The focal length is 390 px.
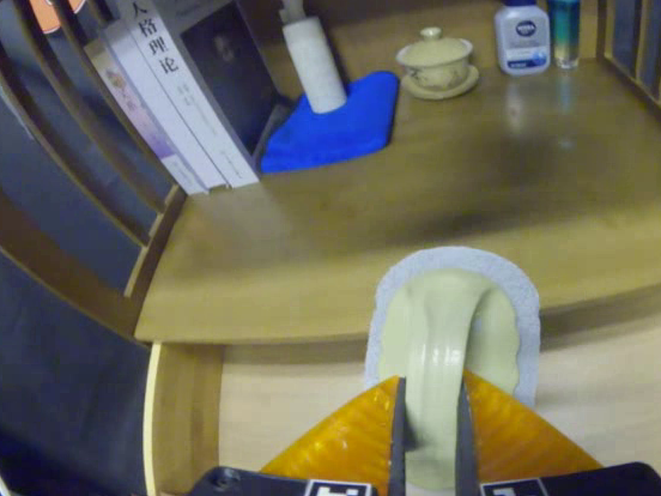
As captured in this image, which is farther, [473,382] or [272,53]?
[272,53]

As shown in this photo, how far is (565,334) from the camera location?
0.990 ft

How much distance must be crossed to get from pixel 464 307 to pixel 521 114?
0.302m

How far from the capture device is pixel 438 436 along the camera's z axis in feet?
0.389

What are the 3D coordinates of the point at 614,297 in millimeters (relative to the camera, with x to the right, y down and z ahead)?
(178, 41, 196)

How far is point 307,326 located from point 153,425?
20.2 centimetres

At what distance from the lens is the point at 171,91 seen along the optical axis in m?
0.311

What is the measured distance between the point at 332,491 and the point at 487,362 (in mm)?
95

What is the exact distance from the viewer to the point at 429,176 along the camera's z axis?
319mm

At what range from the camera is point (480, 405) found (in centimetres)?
10.8

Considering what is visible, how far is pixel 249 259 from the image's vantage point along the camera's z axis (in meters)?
0.334

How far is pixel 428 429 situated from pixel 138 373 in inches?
47.67

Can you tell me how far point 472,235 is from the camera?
265mm

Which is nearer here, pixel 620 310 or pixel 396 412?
pixel 396 412

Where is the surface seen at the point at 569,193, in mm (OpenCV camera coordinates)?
(182, -48, 253)

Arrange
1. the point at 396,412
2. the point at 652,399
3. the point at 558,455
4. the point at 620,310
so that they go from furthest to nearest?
the point at 620,310, the point at 652,399, the point at 396,412, the point at 558,455

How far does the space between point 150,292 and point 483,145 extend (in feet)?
1.190

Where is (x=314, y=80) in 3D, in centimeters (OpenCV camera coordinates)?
(-2.9, -21.7, 40.6)

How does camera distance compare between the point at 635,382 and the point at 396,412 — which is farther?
the point at 635,382

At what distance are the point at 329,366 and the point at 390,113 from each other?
312 mm

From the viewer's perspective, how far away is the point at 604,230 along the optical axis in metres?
0.221

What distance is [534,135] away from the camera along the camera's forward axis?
0.307 m

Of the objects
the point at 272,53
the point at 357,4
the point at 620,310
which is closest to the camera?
the point at 620,310
